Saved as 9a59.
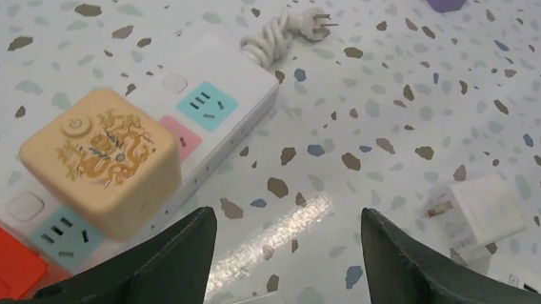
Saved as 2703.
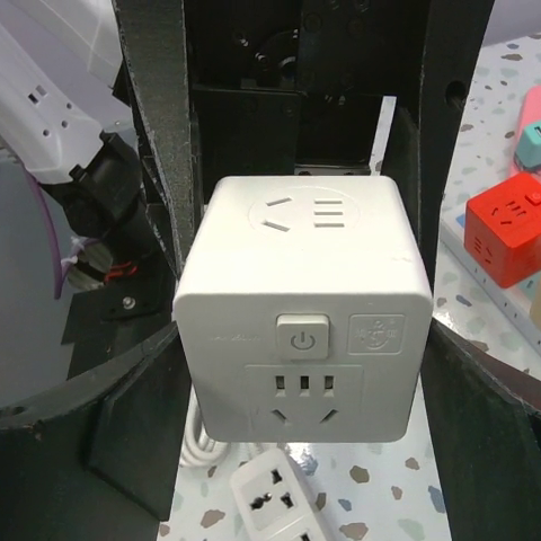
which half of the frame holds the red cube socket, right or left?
right
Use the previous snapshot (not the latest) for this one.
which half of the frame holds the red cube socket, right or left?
left
